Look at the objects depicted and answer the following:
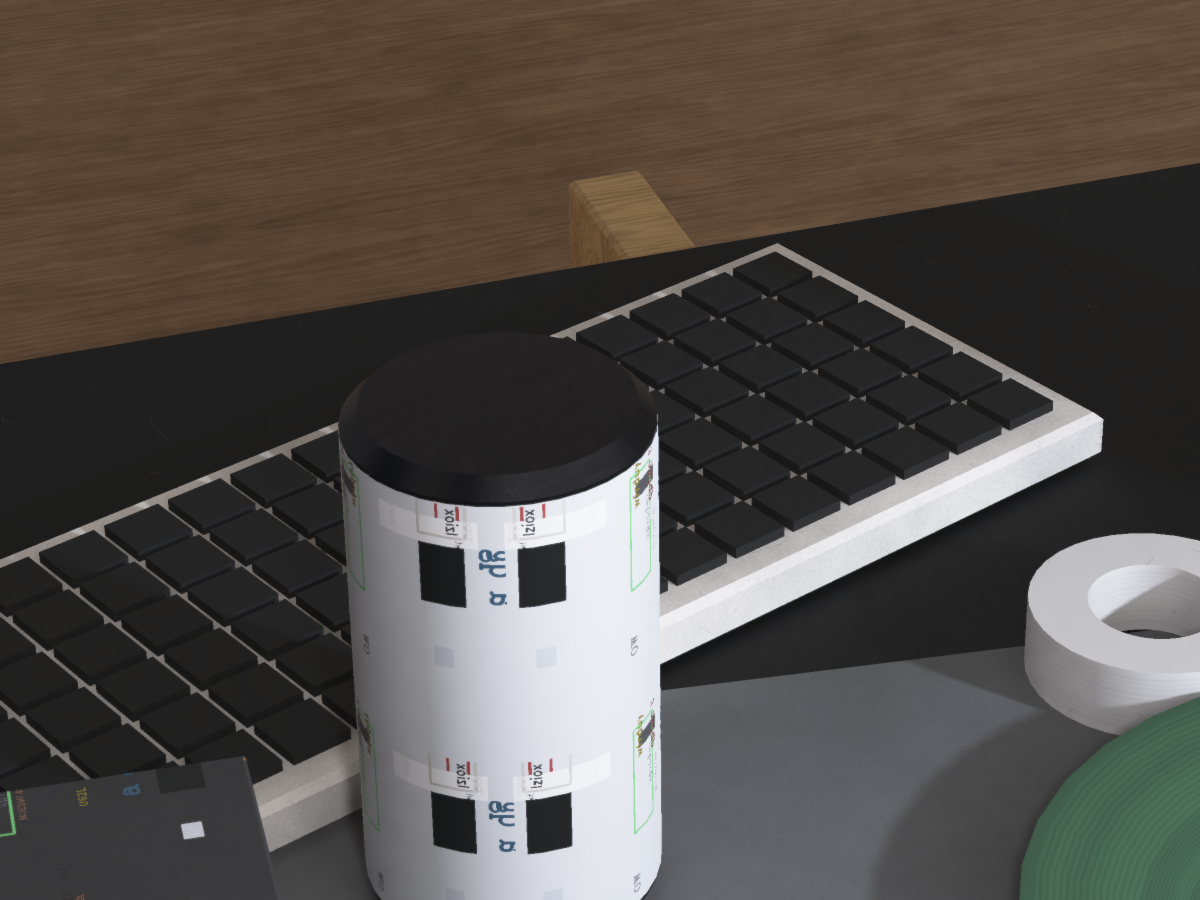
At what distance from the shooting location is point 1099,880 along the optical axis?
749 millimetres

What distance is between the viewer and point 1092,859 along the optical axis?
2.473 ft

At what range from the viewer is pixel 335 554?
85.8cm

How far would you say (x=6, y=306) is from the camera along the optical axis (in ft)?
9.523

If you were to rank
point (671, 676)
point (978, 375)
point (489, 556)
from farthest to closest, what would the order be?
point (978, 375) > point (671, 676) > point (489, 556)

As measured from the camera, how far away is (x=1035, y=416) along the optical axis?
912 mm

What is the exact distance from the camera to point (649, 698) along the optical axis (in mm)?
735

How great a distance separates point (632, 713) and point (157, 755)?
0.122 metres

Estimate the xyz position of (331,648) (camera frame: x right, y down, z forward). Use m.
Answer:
(-0.064, 0.047, 0.821)

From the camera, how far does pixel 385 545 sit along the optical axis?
70.1 cm

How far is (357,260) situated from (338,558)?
2.118 metres

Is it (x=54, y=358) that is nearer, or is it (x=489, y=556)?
(x=489, y=556)

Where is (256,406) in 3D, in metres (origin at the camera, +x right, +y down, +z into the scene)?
(-0.095, -0.012, 0.954)

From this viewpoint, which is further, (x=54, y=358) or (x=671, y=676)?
(x=54, y=358)

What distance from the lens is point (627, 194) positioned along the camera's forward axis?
2.579 metres

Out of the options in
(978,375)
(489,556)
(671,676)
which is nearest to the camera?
(489,556)

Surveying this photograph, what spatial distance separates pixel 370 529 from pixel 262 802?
0.325 feet

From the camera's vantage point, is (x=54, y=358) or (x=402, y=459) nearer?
(x=402, y=459)

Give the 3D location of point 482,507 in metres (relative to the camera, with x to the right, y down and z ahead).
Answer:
(-0.023, 0.011, 0.686)

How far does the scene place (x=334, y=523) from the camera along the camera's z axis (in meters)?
0.871

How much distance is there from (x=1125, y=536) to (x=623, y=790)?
179 mm

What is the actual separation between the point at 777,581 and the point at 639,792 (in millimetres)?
126

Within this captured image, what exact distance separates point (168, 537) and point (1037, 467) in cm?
22.7
